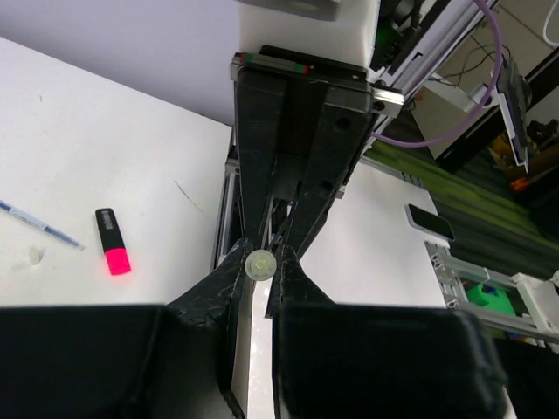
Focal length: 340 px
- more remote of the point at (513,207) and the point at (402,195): The point at (513,207)
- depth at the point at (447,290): 76.7cm
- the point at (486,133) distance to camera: 310.7cm
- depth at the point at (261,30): 14.4cm
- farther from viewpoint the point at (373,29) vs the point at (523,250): The point at (523,250)
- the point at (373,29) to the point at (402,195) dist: 84.2cm
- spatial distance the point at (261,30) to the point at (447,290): 77.5cm
